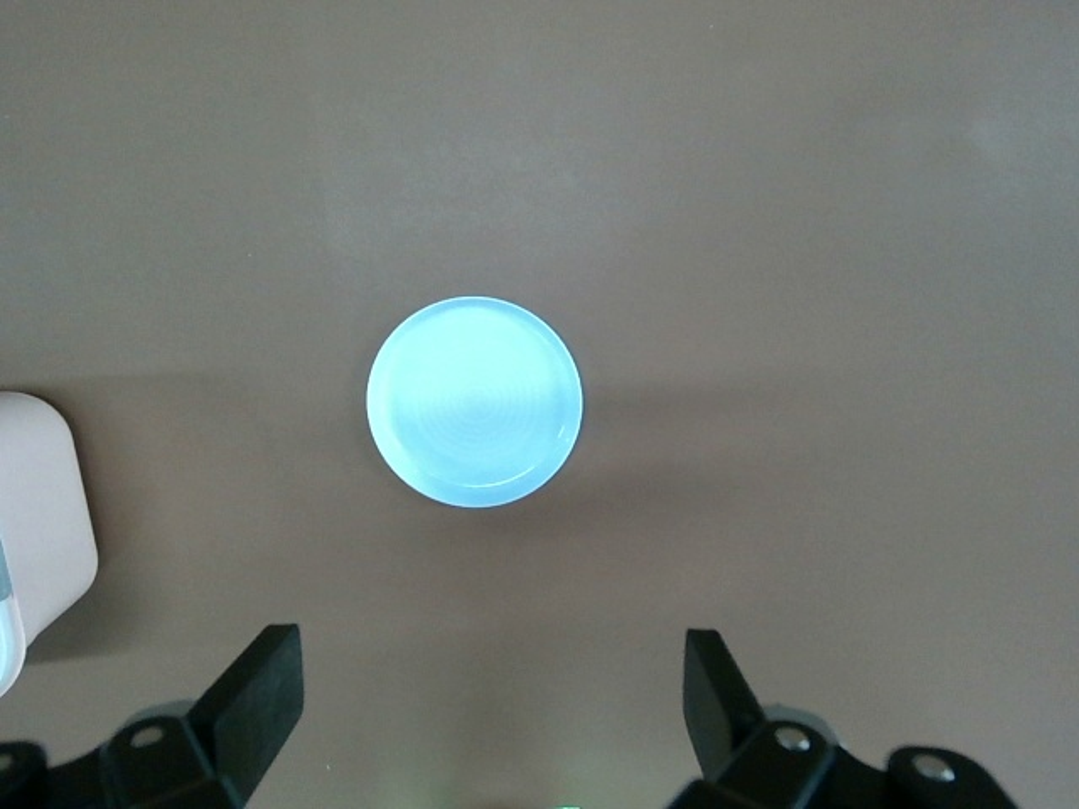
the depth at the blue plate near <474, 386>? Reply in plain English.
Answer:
In camera coordinates, the blue plate near <474, 386> has a depth of 57.5 cm.
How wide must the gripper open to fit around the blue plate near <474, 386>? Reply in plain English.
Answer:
The breadth of the blue plate near <474, 386> is about 18.5 cm.
